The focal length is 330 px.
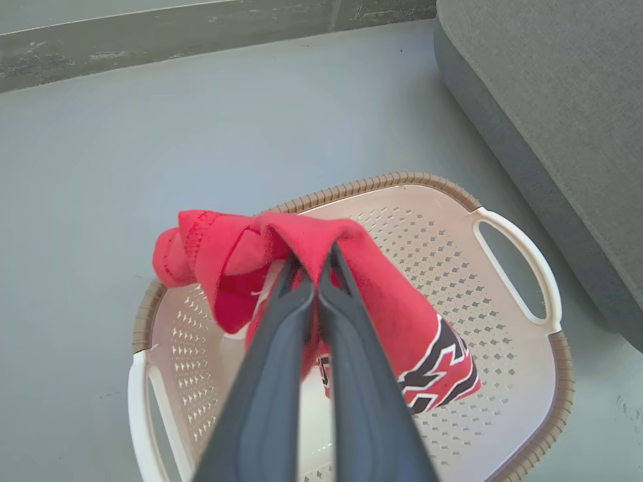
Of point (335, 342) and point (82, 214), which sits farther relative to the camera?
point (82, 214)

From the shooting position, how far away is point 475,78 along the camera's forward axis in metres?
0.401

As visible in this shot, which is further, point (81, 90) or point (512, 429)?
point (81, 90)

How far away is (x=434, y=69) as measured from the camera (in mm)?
537

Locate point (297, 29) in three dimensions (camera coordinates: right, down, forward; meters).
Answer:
(-0.036, -0.321, 0.479)

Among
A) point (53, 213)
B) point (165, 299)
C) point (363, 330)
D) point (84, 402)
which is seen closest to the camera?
point (363, 330)

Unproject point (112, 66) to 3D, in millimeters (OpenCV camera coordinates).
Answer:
(-275, -231, 403)

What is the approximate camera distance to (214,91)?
1.415 ft

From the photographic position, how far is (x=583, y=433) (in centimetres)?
38.8

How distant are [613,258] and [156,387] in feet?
1.384

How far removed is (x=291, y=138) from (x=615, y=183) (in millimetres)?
348

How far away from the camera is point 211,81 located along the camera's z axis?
1.431ft

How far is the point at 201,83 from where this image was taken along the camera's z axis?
1.414 ft

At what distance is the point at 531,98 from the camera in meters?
0.346

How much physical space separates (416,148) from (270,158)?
8.29 inches

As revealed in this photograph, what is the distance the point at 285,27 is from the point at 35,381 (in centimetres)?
52.9

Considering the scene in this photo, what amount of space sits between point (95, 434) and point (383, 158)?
1.467 ft

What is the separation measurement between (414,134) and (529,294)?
264 mm

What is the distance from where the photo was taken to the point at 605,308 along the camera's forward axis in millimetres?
380

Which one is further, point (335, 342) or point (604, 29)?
point (604, 29)

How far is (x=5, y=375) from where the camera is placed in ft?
0.926

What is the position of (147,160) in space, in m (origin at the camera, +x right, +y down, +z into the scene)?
(-0.210, -0.098, 0.380)

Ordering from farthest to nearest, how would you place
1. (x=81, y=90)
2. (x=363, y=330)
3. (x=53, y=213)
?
(x=81, y=90), (x=53, y=213), (x=363, y=330)
